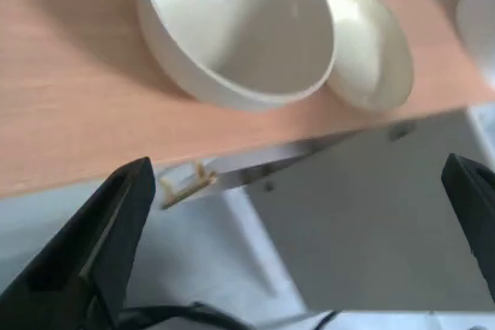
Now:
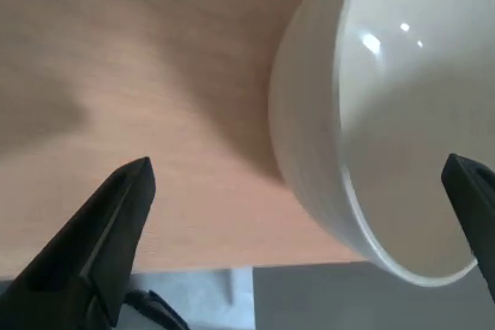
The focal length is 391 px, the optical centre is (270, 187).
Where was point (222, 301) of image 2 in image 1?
[266, 297]
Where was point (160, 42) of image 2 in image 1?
[75, 40]
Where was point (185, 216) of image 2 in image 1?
[130, 129]
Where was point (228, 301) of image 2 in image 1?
[271, 296]
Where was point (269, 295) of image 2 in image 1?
[300, 271]
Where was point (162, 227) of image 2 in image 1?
[117, 137]
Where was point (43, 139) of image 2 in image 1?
[31, 105]
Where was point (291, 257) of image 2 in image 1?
[216, 142]
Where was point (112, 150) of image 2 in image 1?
[70, 102]
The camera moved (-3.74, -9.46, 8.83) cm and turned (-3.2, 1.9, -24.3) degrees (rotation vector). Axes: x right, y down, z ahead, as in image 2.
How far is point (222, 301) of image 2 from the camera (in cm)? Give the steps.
Same point in image 1: (266, 297)
Lens distortion: small
Without the rotation = (266, 297) rotated by (3.2, -1.9, 24.3) degrees = (214, 261)
Parallax in y = 261 - 301 = -40 px
Pixels from centre = 261 - 187 = 74 px
Depth = (focal length × move down - pixels from centre × move ahead) / parallax = (391 × (-9.46) - 74 × 8.83) / (-40) = (-3698.86 - 653.42) / (-40) = -4352.28 / (-40) = 108.8 cm
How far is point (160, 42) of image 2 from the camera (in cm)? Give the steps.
Same point in image 1: (75, 40)
Lens distortion: small
Without the rotation = (75, 40) rotated by (3.2, -1.9, 24.3) degrees = (140, -61)
Parallax in y = -61 - 42 = -103 px
Pixels from centre = -61 - 187 = -248 px
Depth = (focal length × move down - pixels from centre × move ahead) / parallax = (391 × (-9.46) - (-248) × 8.83) / (-103) = (-3698.86 - (-2189.84)) / (-103) = -1509.02 / (-103) = 14.7 cm
